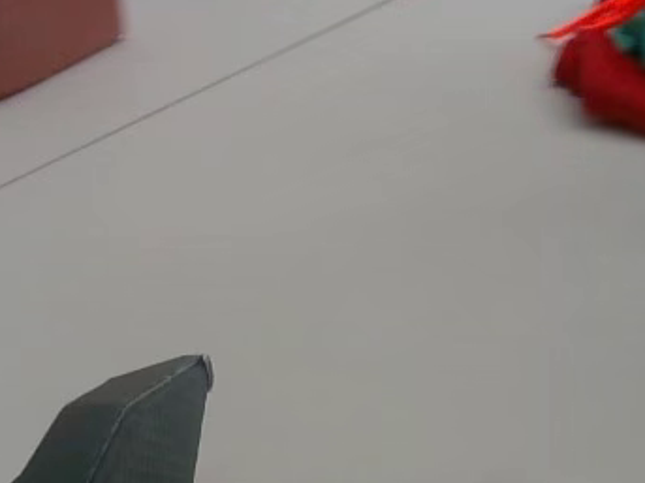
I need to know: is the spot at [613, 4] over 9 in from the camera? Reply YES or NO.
YES
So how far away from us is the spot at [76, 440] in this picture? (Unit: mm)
approx. 70 mm
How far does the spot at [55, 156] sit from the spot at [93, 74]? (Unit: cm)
approx. 10.2 cm
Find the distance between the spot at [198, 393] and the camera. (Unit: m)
approx. 0.095 m
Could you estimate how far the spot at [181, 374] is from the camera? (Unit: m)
approx. 0.091 m
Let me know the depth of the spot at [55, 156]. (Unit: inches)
approx. 13.5 in
